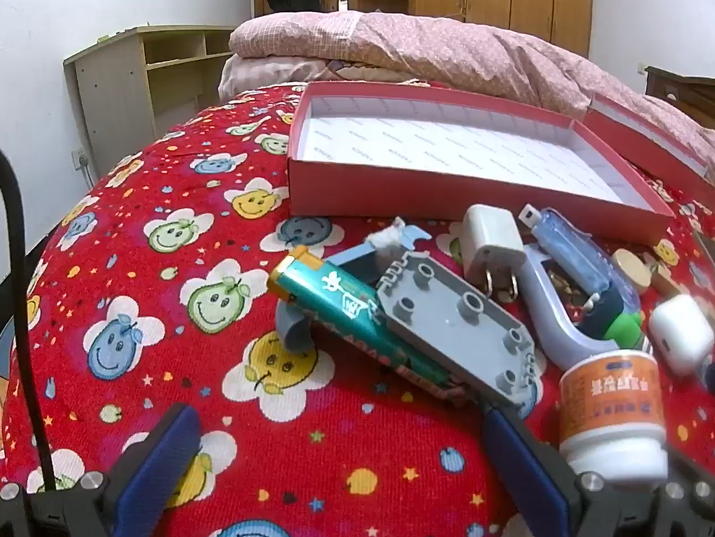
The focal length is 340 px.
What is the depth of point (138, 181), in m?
0.206
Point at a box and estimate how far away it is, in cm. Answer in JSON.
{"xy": [374, 150], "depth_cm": 22.7}
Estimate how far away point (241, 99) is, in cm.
44.4
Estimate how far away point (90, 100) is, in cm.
90.2
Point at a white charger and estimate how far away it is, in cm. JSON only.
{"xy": [492, 246], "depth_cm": 13.2}
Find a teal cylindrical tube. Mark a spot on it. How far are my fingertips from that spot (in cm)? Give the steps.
Where the fingertips would meet: at (339, 398), depth ≈ 13.1 cm
Teal cylindrical tube: at (340, 302), depth ≈ 11.3 cm
Forward = object depth - fingertip depth = 11.3 - 13.1 = -1.8 cm
Right of the fingertips ≈ 0.0 cm
Down from the fingertips ≈ -3.7 cm
Straight-line distance = √(forward² + right² + down²) = √((-1.8)² + 0.0² + (-3.7)²) = 4.1 cm
